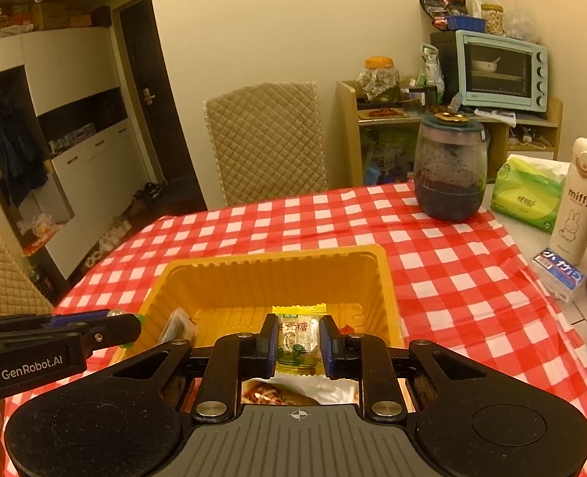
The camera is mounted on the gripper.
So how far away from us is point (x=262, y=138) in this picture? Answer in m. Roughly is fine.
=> It's roughly 1.09 m from the lens.
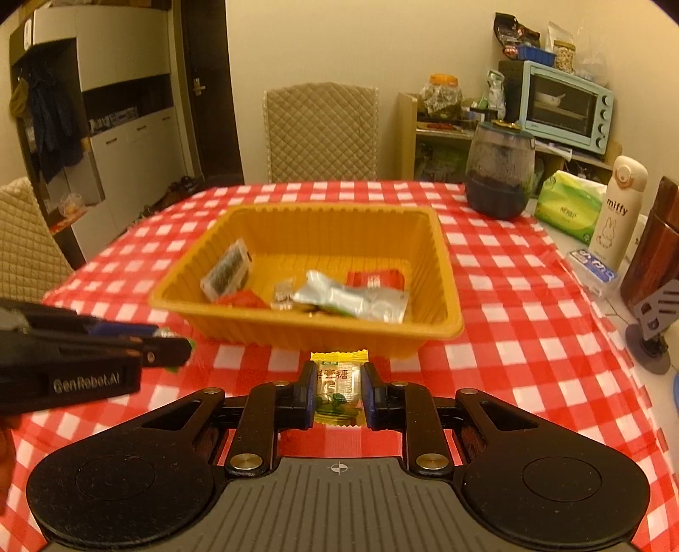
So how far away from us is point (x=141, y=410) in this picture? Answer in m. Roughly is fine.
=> It's roughly 0.24 m from the lens.
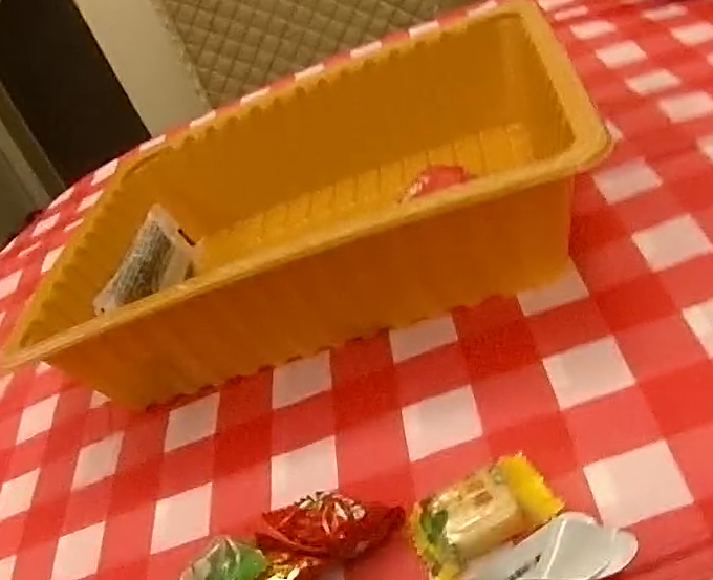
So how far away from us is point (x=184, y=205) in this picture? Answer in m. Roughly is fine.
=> It's roughly 0.49 m from the lens.
